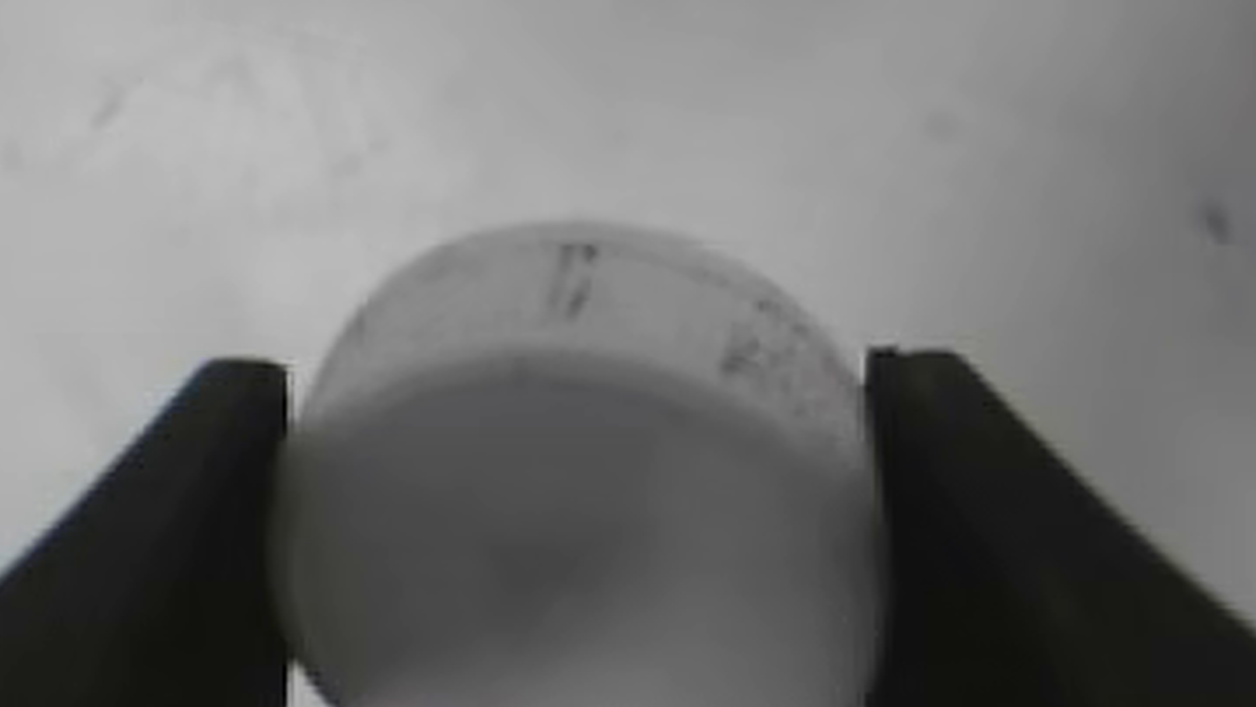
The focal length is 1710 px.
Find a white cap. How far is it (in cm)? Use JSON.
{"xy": [582, 519], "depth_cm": 9.9}
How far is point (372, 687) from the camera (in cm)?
10.5
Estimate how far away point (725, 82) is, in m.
0.19
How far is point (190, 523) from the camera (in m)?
0.09
